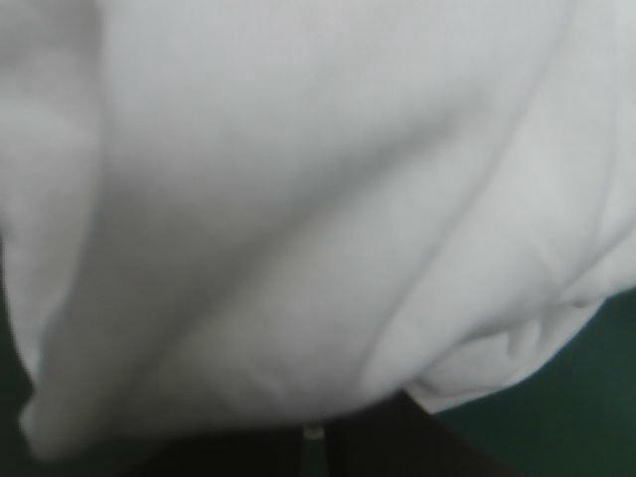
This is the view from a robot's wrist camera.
In this picture, how far from the camera is point (x=449, y=440)? Roughly is fine.
Answer:
67 mm
Of point (x=401, y=417) and point (x=467, y=416), which sits deeper in the scene?
Answer:
point (x=467, y=416)
Tell me the distance from the camera to point (x=464, y=443). Roughly is fine.
Answer:
66 mm
depth of point (x=558, y=445)
Roughly is fine.
Answer:
136 mm
Camera-to-point (x=355, y=414) range? Roughly is fine.
Answer:
74 mm
How distant is point (x=355, y=414) from point (x=154, y=457)? Roughly is fine.
Answer:
28 mm
